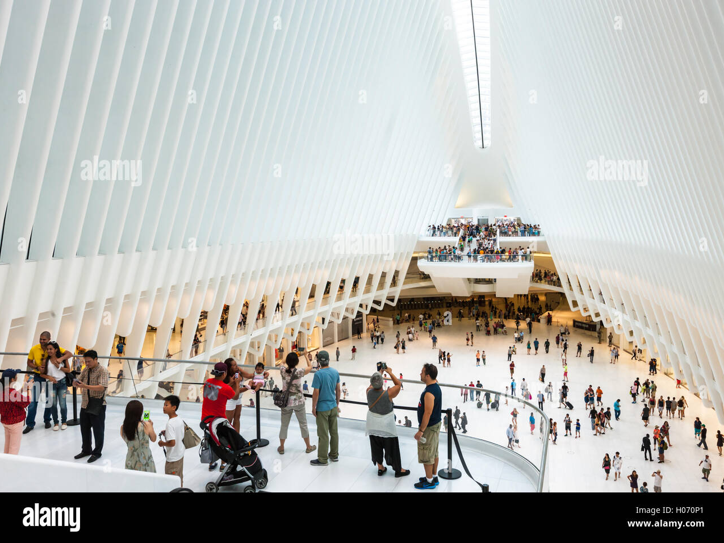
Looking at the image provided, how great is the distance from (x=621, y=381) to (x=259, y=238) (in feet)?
63.3

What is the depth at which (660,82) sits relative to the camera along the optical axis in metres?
12.4

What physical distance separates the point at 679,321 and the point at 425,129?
1524 centimetres

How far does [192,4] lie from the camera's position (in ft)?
35.3

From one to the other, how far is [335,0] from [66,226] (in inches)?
394

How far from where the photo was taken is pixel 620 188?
1820cm

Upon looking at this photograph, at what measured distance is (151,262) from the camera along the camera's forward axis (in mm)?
13466

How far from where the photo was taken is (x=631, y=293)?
24.4 meters

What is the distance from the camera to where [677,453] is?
62.7 feet

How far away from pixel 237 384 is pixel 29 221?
18.6ft

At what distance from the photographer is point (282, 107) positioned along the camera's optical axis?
15.8 m

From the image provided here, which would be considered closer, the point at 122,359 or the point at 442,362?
the point at 122,359

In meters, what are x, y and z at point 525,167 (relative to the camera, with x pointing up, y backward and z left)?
(6.43, -34.88, -10.15)

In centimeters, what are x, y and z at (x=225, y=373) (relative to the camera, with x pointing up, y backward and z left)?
(-102, -561, 136)

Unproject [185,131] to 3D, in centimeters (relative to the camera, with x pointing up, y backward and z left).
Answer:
(310, -1248, 392)

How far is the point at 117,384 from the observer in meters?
7.48

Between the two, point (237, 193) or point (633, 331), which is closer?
point (237, 193)

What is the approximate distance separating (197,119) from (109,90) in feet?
9.15

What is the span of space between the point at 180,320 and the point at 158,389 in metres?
17.4

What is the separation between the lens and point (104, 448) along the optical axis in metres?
6.03
